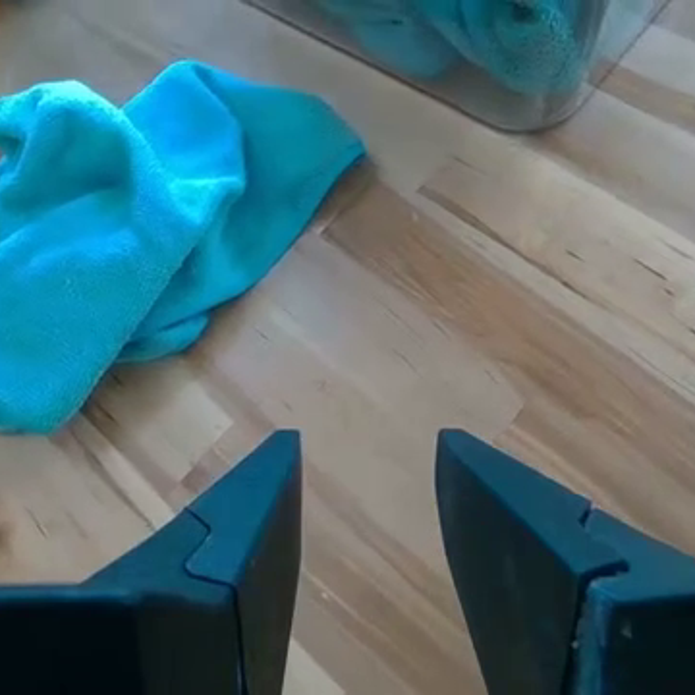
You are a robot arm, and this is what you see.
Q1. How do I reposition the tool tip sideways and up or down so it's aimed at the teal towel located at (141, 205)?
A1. The offset is 8.2 cm left and 2.1 cm up.

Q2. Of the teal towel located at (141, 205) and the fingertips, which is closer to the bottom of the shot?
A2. The fingertips are nearer the bottom of the shot than the teal towel located at (141, 205).

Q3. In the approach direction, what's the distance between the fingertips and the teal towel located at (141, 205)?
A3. 16.0 cm or so.

